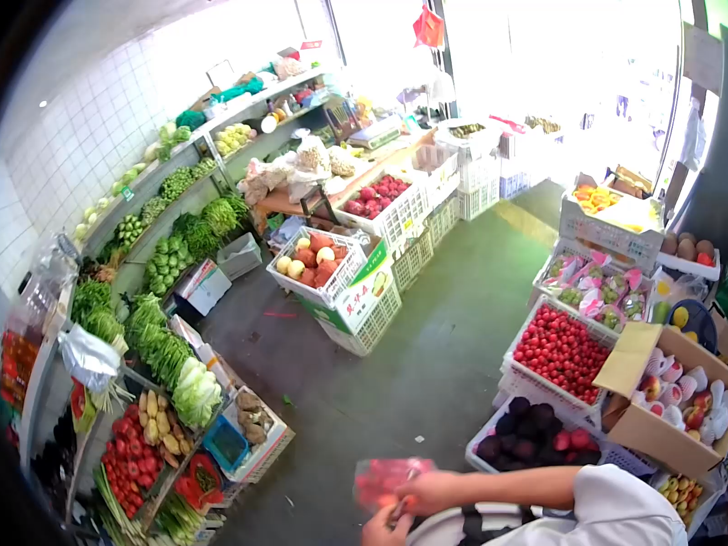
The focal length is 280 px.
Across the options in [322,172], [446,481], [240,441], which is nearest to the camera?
[446,481]

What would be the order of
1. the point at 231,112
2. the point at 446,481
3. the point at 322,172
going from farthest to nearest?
the point at 231,112 > the point at 322,172 > the point at 446,481

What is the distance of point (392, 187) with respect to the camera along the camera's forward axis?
176.3cm

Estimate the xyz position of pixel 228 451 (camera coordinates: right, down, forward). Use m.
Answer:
(-0.822, 1.008, 1.233)

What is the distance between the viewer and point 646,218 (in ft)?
2.654

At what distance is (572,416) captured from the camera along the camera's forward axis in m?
0.715

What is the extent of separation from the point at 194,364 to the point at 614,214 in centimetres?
213.5

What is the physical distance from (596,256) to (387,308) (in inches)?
49.22

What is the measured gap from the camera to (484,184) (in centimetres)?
217.8

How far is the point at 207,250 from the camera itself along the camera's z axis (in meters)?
2.279

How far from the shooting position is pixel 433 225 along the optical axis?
2121mm

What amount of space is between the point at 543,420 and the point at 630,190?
1.576 m

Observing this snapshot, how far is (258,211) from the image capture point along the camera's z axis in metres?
2.099

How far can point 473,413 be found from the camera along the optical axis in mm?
1375

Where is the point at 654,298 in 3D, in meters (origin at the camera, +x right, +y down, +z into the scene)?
(1.233, 0.111, 0.699)

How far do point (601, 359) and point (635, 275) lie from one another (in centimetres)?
44.7

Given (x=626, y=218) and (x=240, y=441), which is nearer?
(x=626, y=218)

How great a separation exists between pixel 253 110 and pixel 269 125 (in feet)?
2.920

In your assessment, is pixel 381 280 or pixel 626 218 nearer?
pixel 626 218

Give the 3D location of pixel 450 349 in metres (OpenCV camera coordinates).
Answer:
(0.539, 0.488, 1.655)

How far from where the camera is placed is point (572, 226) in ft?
3.277

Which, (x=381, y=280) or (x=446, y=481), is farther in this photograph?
(x=381, y=280)

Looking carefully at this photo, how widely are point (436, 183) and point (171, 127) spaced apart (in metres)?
2.431
